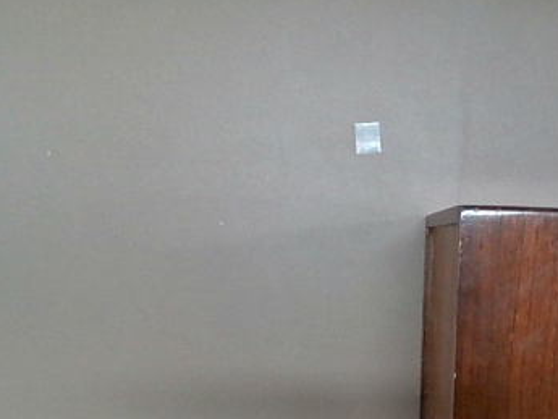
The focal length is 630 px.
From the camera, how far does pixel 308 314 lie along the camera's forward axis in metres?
0.616

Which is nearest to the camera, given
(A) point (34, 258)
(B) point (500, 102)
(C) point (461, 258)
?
(C) point (461, 258)

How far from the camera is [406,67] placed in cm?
61.8

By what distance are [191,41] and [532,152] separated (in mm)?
350

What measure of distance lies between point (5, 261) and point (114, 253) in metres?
0.109

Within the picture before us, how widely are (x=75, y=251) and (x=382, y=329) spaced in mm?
314

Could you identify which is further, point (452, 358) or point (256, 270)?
point (256, 270)

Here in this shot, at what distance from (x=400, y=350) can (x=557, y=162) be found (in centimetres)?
24.1

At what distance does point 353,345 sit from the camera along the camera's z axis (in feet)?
1.998

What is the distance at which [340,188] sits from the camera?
62.0 centimetres

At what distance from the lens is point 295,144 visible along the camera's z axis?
24.67 inches

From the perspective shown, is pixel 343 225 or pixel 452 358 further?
pixel 343 225

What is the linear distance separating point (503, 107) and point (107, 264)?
41.9 centimetres

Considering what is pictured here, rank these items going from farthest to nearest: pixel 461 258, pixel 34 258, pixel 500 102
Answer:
pixel 34 258, pixel 500 102, pixel 461 258

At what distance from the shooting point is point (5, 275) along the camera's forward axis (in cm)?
65.2

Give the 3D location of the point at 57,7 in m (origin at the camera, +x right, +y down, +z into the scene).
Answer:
(-0.211, -0.192, 0.657)

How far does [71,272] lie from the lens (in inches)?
25.37

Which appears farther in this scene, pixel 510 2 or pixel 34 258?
pixel 34 258

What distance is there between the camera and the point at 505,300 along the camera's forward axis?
0.395m

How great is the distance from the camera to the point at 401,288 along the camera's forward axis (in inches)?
23.91

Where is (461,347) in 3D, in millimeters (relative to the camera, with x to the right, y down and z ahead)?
(120, 90, 396)

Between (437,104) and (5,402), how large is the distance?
0.523 metres

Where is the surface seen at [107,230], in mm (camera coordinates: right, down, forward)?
(-167, 23, 643)
